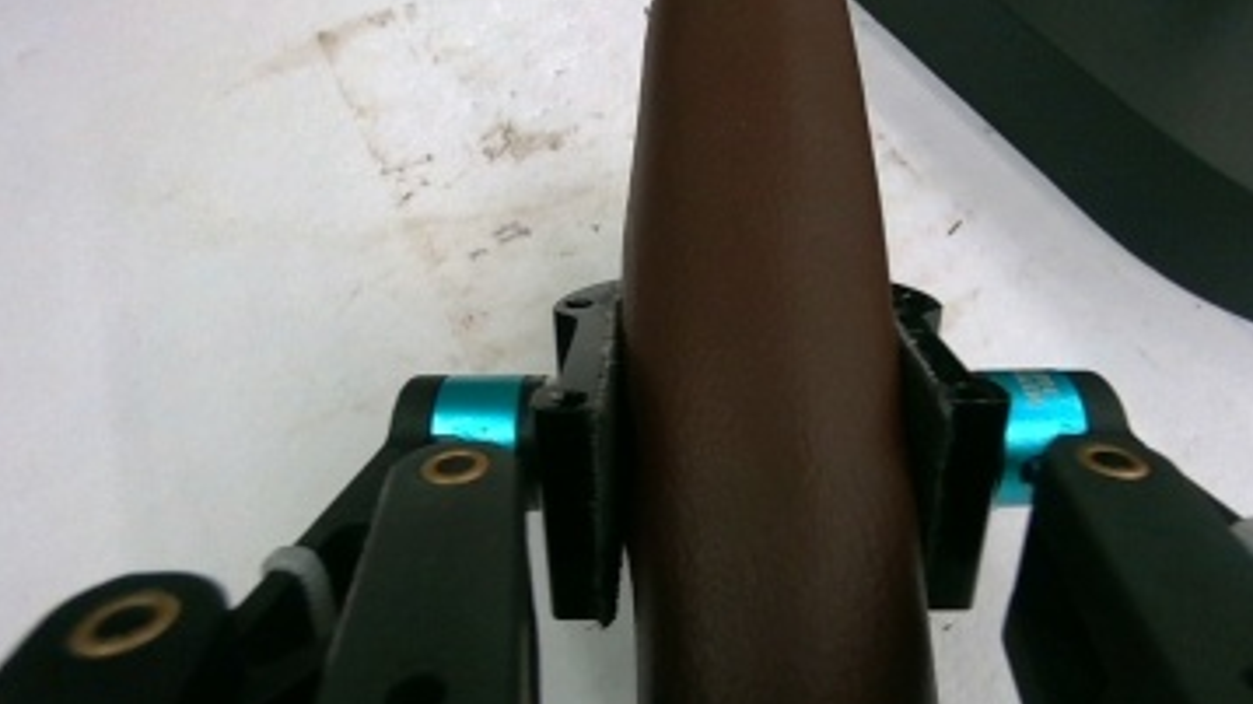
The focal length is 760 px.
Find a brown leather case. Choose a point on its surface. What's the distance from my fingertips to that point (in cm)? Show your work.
Where the fingertips would meet: pixel (738, 428), depth ~ 11.2 cm
Brown leather case: pixel (785, 642), depth ~ 7.4 cm
Ahead = object depth - fingertip depth = 7.4 - 11.2 = -3.8 cm
Right of the fingertips ~ 0.2 cm
Down from the fingertips ~ 1.9 cm
Straight-line distance = sqrt(ahead**2 + right**2 + down**2) = sqrt((-3.8)**2 + 0.2**2 + 1.9**2) = 4.3 cm
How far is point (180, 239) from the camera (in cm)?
18.8
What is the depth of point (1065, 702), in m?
0.070
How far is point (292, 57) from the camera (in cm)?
22.1
